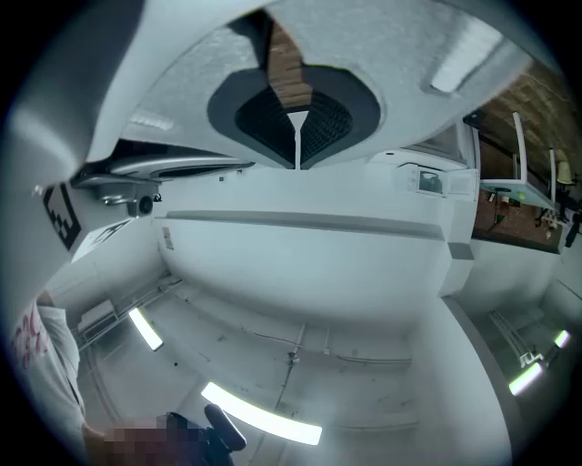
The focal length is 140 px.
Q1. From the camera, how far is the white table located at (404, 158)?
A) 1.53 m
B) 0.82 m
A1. B)

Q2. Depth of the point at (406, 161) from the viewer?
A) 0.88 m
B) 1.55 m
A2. A)

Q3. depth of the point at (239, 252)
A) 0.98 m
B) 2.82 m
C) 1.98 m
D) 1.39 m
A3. C)

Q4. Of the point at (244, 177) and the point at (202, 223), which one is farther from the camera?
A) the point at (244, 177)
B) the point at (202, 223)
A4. B)

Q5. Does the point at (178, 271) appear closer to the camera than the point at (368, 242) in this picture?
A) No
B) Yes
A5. A)

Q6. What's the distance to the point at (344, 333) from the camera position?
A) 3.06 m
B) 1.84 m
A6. B)

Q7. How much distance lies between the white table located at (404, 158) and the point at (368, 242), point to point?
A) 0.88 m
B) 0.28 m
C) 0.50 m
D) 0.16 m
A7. A)

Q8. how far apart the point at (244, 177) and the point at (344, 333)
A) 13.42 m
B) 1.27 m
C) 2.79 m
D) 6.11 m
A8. C)

